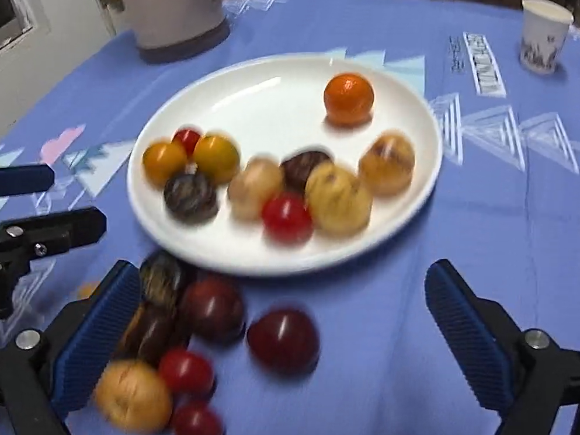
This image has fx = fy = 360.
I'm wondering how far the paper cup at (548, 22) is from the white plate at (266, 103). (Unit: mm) 354 mm
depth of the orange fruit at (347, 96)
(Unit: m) 0.304 m
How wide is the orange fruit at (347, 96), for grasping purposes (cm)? 4.4 cm
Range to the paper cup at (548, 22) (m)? 0.314 m
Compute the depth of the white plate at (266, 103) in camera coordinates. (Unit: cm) 37.0 cm
